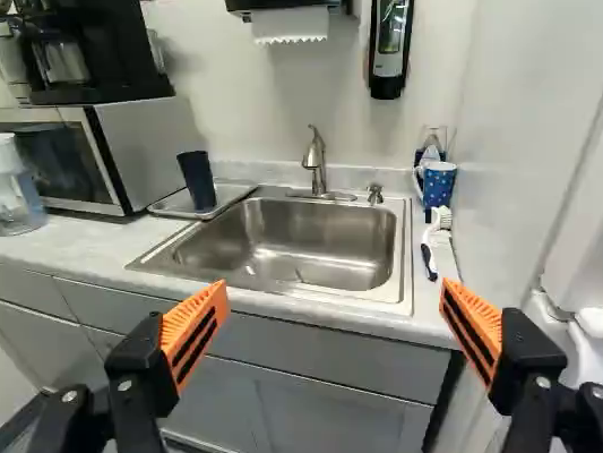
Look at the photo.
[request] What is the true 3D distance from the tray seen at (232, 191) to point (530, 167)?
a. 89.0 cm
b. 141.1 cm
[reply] a
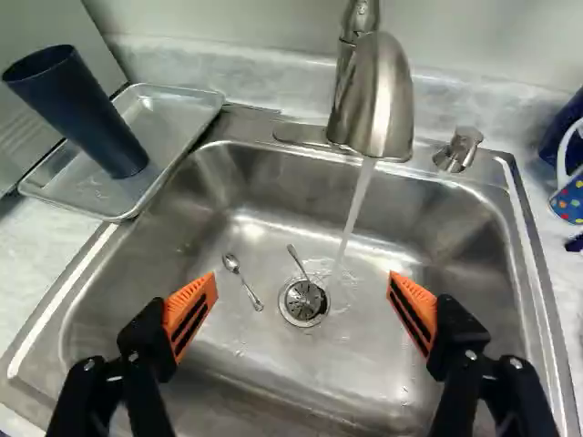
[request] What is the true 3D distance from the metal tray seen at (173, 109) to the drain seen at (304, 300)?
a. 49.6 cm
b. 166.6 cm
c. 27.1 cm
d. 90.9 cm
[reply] a
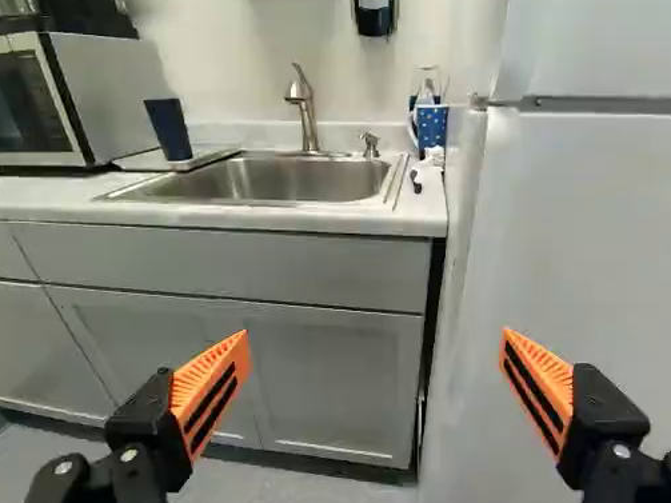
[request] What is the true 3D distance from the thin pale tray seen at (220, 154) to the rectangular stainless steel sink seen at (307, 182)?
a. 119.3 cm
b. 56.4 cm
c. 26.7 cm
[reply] c
